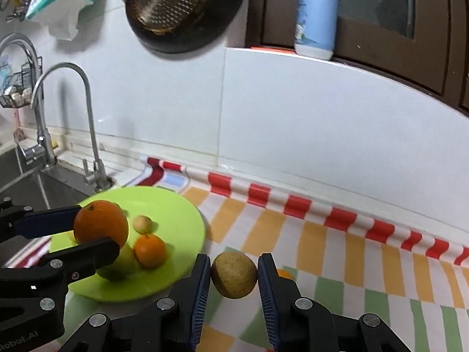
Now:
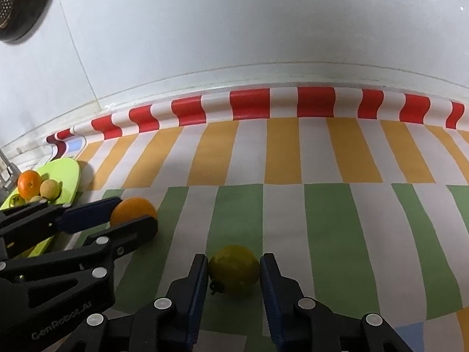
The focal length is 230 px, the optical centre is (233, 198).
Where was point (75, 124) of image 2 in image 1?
[187, 165]
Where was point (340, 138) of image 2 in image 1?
[387, 261]
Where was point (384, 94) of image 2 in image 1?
[422, 236]
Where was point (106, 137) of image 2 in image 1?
[212, 191]
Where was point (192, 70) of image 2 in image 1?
[308, 176]
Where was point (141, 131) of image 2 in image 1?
[249, 202]
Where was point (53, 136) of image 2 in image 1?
[158, 161]
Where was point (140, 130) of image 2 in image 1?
[248, 201]
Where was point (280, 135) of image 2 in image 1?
[352, 248]
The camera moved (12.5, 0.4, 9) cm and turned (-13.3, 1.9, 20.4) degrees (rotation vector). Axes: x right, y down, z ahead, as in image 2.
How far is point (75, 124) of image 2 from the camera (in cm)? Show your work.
In image 1: (187, 165)
Lens distortion: too large to triangulate
Depth ≈ 29.0 cm
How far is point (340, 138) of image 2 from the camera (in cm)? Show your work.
In image 1: (387, 261)
Lens distortion: too large to triangulate
Depth ≈ 21.2 cm
